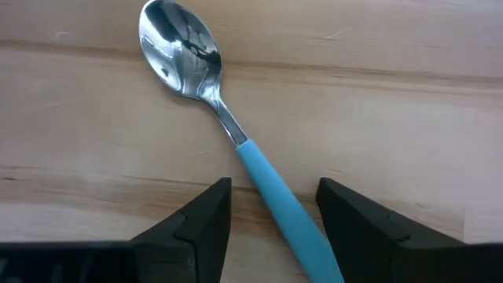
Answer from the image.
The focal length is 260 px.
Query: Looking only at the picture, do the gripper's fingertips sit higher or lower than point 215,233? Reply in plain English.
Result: The gripper's fingertips are higher in the picture.
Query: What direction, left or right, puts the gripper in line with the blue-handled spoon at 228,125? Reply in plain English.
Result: Relative to my fingers, the blue-handled spoon at 228,125 is on my left.
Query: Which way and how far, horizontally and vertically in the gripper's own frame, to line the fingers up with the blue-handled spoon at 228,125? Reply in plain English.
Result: The alignment correction needed for the blue-handled spoon at 228,125 in the gripper frame is 21 mm left and 26 mm up.
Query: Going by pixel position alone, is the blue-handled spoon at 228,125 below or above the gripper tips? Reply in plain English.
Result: The blue-handled spoon at 228,125 appears above the gripper tips in the photo.
